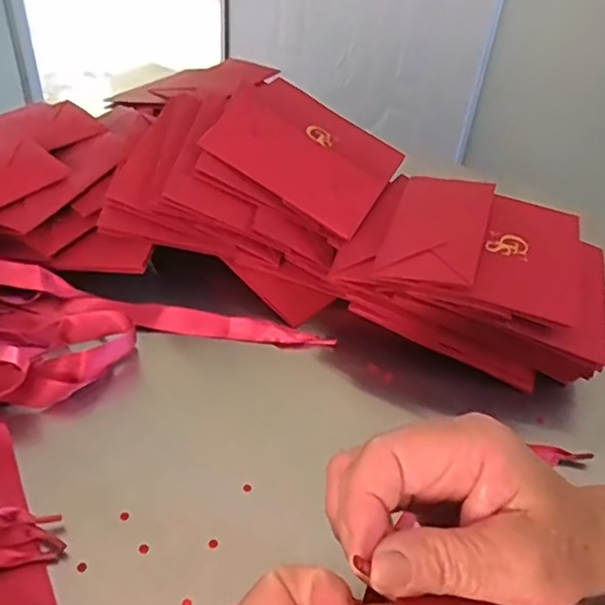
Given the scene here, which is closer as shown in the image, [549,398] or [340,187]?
[549,398]

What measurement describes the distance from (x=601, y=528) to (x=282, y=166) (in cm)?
33.6

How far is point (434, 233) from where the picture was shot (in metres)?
0.45

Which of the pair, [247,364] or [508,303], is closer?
[508,303]

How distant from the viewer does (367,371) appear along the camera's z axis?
48.3 cm

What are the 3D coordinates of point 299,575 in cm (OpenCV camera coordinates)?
(-0.1, 9.8, 21.6)

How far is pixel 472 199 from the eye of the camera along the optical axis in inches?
18.74

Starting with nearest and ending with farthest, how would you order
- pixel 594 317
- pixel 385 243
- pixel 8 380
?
pixel 8 380 < pixel 594 317 < pixel 385 243

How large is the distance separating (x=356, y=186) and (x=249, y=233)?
9.8cm

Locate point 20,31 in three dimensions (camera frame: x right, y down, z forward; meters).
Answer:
(-0.647, -0.621, 1.383)

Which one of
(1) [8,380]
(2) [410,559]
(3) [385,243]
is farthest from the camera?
(3) [385,243]

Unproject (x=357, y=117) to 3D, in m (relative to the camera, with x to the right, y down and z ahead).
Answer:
(0.206, -0.691, 2.249)

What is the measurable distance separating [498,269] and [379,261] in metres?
0.08

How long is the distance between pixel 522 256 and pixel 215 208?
0.756ft

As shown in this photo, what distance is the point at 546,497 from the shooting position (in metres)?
0.22

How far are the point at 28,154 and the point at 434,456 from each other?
0.43m

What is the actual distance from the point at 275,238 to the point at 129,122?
19.2 cm

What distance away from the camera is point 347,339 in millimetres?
485

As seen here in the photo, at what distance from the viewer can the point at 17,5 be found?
1.37 meters

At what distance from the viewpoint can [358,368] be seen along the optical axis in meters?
0.48

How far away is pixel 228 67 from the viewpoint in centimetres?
69.4

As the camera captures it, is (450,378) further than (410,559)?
Yes

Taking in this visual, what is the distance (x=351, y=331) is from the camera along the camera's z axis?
1.582ft
